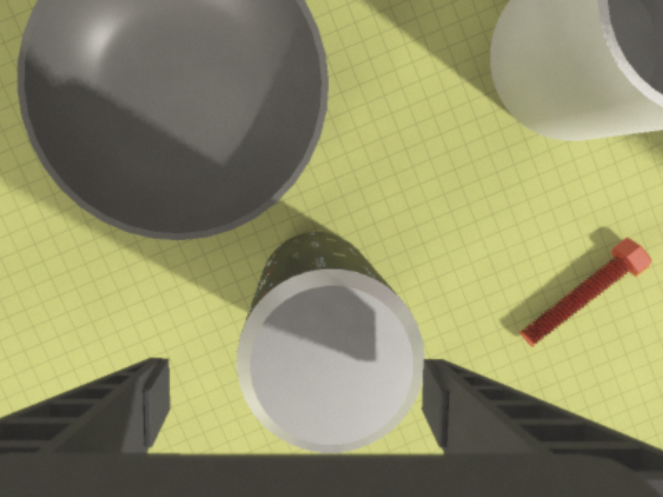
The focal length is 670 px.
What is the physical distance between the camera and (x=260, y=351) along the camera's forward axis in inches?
7.15

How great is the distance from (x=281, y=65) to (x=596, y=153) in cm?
15.2

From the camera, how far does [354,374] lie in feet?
0.60

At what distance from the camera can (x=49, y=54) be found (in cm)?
27.8

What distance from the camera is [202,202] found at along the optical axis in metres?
0.29

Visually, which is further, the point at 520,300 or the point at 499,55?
the point at 520,300

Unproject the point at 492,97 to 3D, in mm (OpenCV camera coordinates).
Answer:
(74, -70, 311)

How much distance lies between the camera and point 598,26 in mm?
203

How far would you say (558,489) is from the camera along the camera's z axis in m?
0.07

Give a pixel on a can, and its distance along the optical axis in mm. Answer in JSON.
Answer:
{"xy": [328, 348], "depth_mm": 183}

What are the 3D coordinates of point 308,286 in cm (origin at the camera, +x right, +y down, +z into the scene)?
(-0.6, 1.0, 18.1)

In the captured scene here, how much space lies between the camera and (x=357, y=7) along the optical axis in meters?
0.30

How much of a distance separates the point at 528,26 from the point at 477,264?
0.364 ft

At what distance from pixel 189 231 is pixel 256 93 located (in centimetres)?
7.1

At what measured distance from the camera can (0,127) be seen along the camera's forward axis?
0.986 ft

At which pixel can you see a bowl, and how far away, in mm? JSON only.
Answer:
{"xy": [173, 108], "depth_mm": 300}

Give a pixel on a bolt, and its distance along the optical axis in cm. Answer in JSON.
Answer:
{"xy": [590, 289], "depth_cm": 31.1}

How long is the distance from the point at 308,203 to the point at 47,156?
0.12 meters
